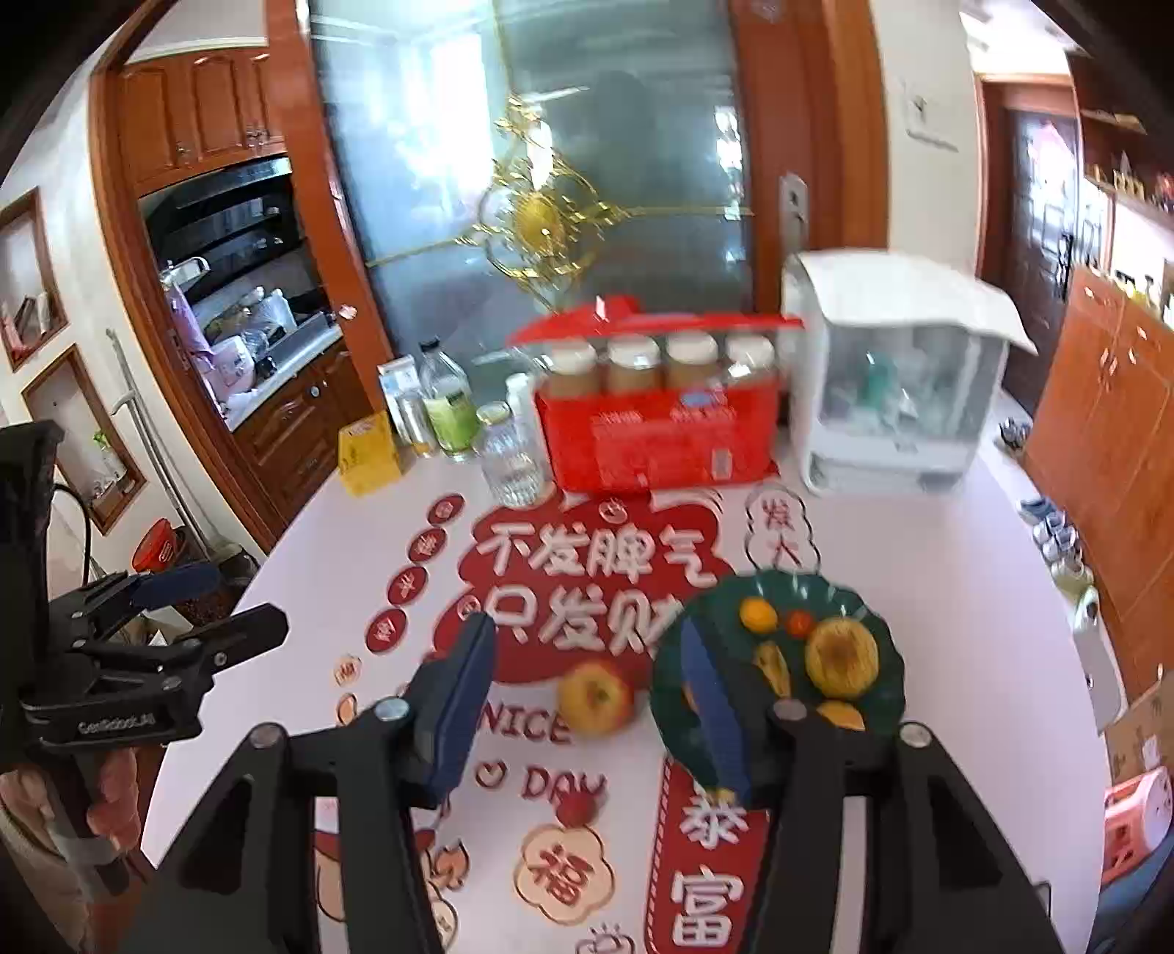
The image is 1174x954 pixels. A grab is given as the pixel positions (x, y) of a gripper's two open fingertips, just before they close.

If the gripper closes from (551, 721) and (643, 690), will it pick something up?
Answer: Yes

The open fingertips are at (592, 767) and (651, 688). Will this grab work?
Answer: No

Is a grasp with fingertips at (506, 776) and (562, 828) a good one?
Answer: No

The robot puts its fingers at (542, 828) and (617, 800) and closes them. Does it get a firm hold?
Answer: Yes

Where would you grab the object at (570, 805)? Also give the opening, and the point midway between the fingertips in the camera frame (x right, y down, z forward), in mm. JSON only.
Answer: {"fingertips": [[557, 834], [599, 788]], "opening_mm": 54, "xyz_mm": [-9, 250, 304]}

